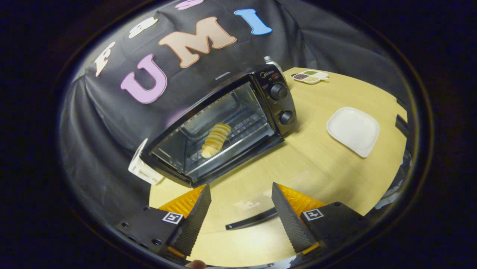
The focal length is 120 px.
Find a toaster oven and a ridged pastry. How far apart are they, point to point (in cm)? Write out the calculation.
Toaster oven: at (223, 127), depth ≈ 28.5 cm
Ridged pastry: at (215, 141), depth ≈ 25.7 cm
Offset across the image ≈ 3.8 cm
Depth offset = 28.5 − 25.7 = 2.8 cm
Straight-line distance = √(offset across the image² + depth offset²) = √(3.8² + 2.8²) = 4.7 cm
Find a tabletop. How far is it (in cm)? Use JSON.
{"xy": [316, 164], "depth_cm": 21.5}
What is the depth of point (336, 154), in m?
0.203
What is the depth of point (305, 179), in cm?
20.7
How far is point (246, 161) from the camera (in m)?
0.286
